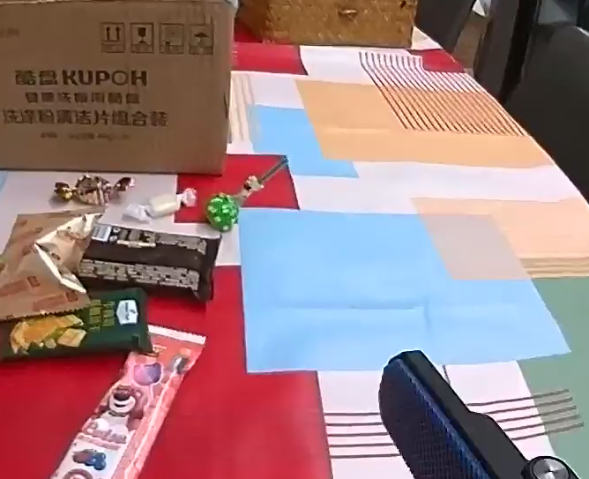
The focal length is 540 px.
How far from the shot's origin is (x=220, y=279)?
354 mm

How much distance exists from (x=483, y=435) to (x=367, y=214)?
351mm

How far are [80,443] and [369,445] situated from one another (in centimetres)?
14.4

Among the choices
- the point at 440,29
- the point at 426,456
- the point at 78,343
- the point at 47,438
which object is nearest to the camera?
the point at 426,456

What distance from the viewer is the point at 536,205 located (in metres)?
0.482

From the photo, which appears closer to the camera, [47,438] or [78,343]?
[47,438]

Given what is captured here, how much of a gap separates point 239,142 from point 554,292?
30.8 cm

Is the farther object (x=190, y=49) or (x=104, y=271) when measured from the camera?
(x=190, y=49)

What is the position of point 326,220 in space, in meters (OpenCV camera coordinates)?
(0.025, -0.014, 0.421)

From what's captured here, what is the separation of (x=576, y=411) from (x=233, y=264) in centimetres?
25.2

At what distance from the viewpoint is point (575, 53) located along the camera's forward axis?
69.0 centimetres

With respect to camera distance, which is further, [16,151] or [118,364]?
[16,151]

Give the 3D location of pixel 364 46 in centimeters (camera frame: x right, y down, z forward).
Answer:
(11.6, -28.6, 78.7)

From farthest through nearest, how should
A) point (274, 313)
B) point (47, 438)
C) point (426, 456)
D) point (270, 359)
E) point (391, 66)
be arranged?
point (391, 66), point (274, 313), point (270, 359), point (47, 438), point (426, 456)

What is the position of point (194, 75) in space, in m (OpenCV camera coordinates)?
(-0.071, -0.121, 0.385)

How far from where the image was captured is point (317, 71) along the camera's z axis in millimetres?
671

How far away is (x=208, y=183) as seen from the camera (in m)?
0.438

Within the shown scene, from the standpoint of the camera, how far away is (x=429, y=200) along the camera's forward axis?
1.524 feet

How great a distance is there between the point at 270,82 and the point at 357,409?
43.9 centimetres

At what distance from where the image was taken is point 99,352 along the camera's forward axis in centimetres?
27.7

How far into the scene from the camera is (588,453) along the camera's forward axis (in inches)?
10.89

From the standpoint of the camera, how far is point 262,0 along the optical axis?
718mm

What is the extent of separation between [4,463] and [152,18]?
0.301m
